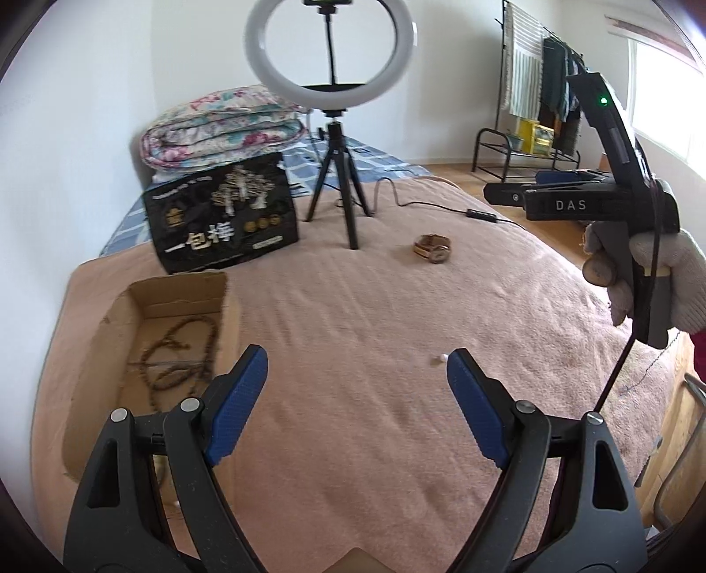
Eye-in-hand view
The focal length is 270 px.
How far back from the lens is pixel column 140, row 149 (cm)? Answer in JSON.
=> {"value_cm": 71.7}
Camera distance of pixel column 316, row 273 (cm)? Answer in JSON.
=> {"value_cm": 38.3}
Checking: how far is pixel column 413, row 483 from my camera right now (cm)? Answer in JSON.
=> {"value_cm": 17.1}
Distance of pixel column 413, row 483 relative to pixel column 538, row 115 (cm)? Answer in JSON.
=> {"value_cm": 277.0}
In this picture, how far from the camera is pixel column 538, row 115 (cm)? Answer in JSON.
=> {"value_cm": 171.0}
